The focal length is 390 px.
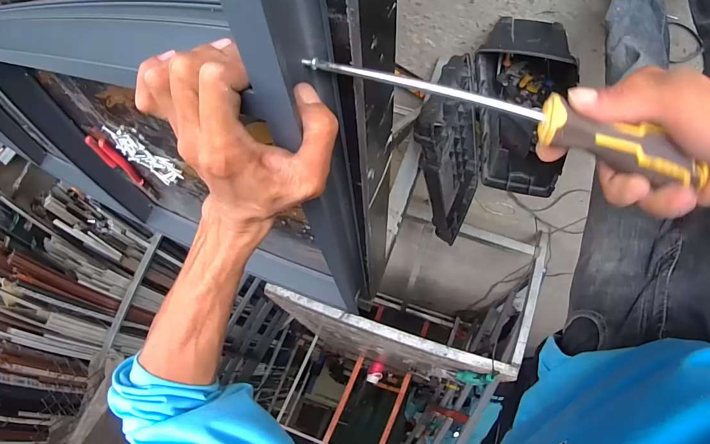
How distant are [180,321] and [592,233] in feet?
1.443

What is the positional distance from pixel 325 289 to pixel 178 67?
593 mm

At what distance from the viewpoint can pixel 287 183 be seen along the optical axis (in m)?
0.203

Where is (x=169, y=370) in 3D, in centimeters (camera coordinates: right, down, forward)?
(-14.7, 12.2, 27.2)

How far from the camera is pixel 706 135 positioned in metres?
0.128

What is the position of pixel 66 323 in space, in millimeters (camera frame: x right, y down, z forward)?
(-1434, 548, 1525)

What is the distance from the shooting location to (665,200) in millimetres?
154

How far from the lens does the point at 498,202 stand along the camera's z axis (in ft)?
5.531

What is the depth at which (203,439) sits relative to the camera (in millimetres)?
246

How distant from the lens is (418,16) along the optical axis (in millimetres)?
994

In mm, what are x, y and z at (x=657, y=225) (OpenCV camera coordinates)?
(346, 14, 351)

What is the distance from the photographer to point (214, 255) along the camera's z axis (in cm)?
25.1

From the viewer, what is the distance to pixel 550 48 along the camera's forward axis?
0.766 metres

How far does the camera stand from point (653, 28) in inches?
18.66

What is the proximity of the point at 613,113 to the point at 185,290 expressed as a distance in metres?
0.286
